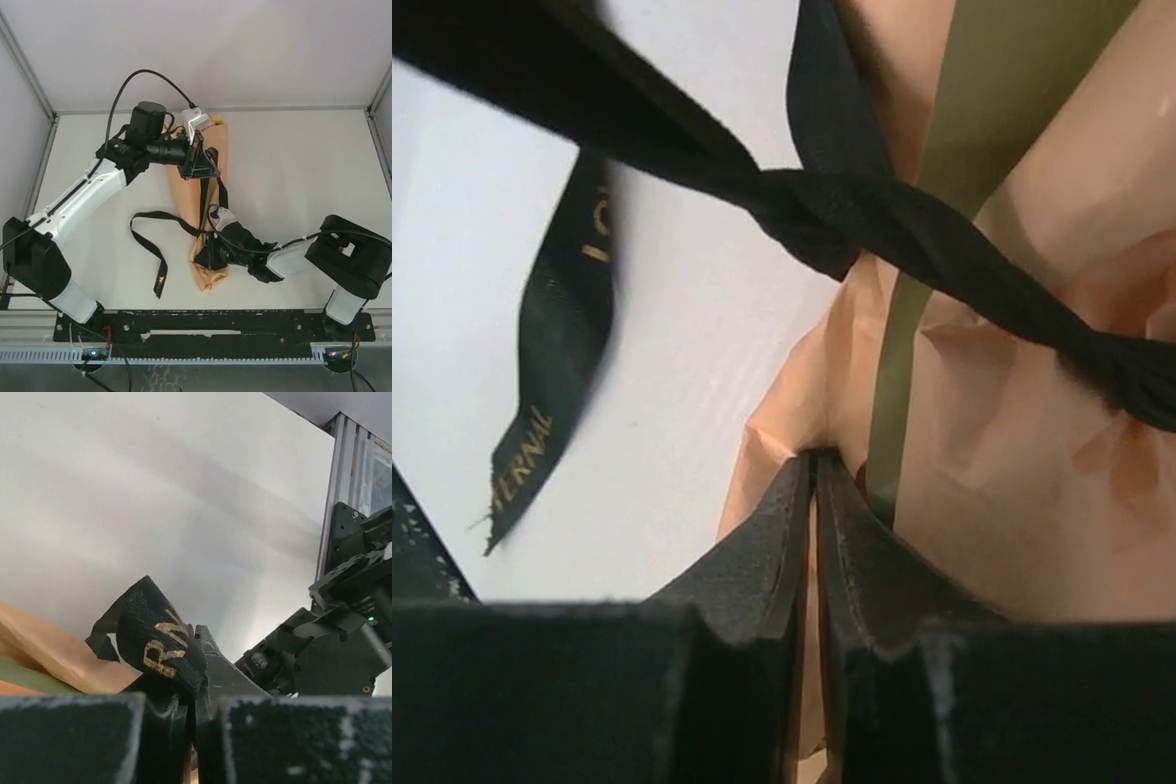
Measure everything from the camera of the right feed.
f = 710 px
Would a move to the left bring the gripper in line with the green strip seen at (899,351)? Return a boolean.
false
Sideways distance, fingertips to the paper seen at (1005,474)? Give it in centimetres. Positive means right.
+2.8
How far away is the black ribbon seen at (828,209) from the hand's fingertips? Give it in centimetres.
7.5
